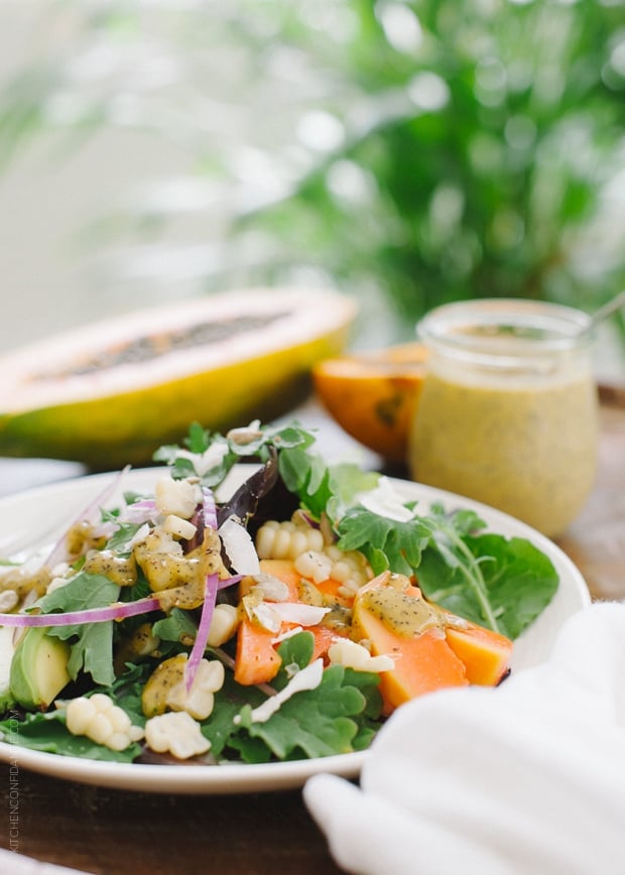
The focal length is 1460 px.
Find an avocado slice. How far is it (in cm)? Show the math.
Position in the image: (38, 668)
Edge pixels: (32, 709), (45, 628)
Span in the image = √((45 - 32)² + (709 - 628)²) = 82 px
True span ≈ 2.4 cm
Depth = focal length · true span / span in the image = 1460 · 2.4 / 82 = 42.7 cm
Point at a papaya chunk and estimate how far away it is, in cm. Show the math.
Position in the image: (409, 659)
Edge pixels: (354, 620), (465, 685)
Span in the image = √((465 - 354)² + (685 - 620)²) = 129 px
True span ≈ 3.8 cm
Depth = focal length · true span / span in the image = 1460 · 3.8 / 129 = 43.0 cm
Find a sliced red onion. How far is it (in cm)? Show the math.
Position in the image: (202, 630)
Edge pixels: (188, 692), (215, 575)
Span in the image = √((215 - 188)² + (692 - 575)²) = 120 px
True span ≈ 3.5 cm
Depth = focal length · true span / span in the image = 1460 · 3.5 / 120 = 42.6 cm
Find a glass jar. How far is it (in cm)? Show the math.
Position in the image: (508, 408)
Edge pixels: (486, 299), (534, 527)
Span in the image = √((534 - 486)² + (527 - 299)²) = 233 px
True span ≈ 9.4 cm
Depth = focal length · true span / span in the image = 1460 · 9.4 / 233 = 58.9 cm
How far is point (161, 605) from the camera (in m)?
0.433
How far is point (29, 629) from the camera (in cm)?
43.3
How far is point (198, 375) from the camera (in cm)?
67.3
